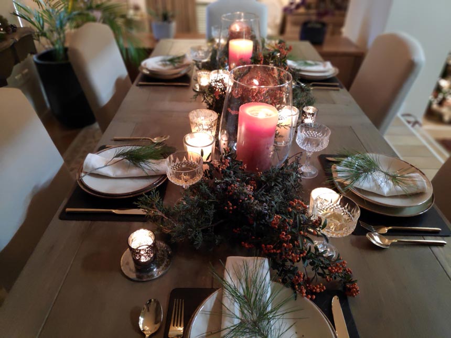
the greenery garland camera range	91.1 centimeters
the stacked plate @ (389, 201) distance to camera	108.3 centimeters
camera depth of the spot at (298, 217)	88.9 centimeters
